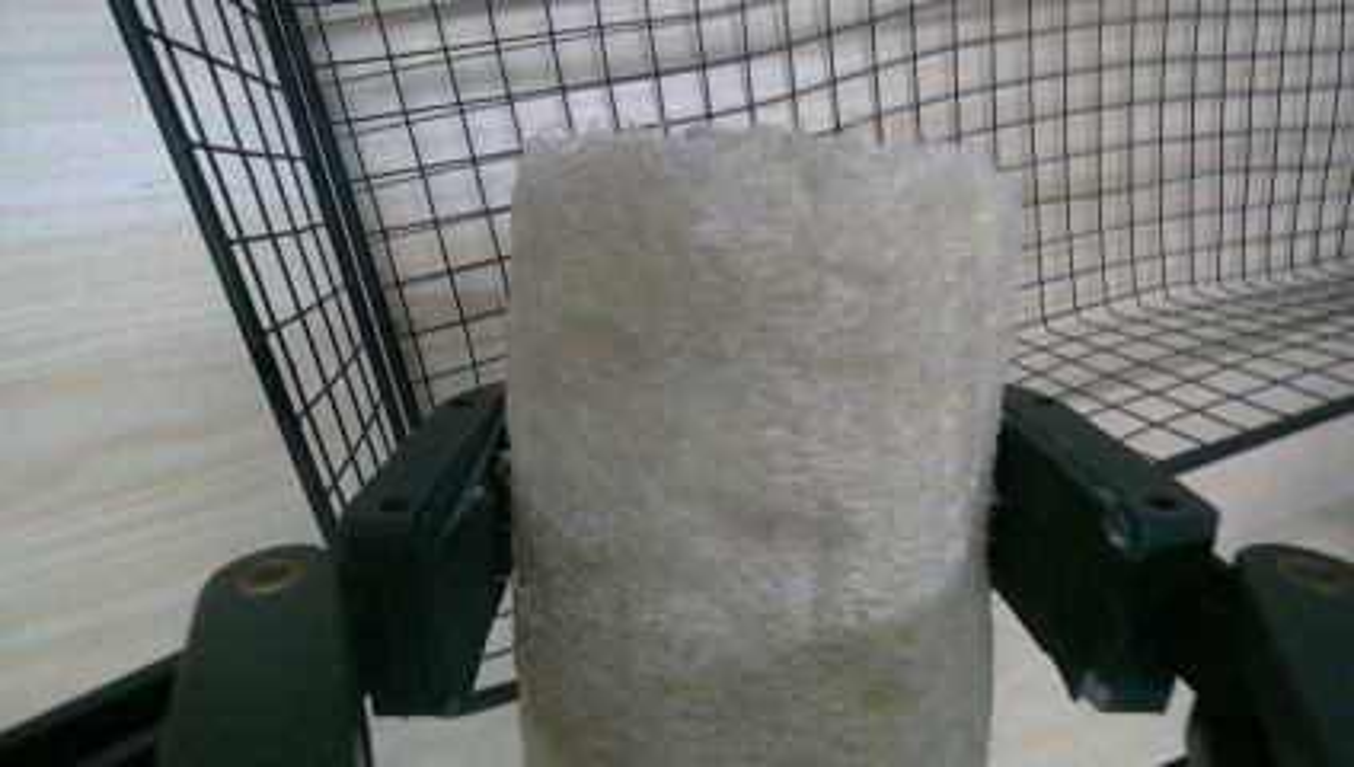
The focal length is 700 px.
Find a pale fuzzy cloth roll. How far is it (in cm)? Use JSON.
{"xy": [764, 279], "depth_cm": 6.7}
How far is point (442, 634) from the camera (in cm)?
6.9
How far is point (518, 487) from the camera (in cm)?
8.0
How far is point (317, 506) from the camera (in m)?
0.104
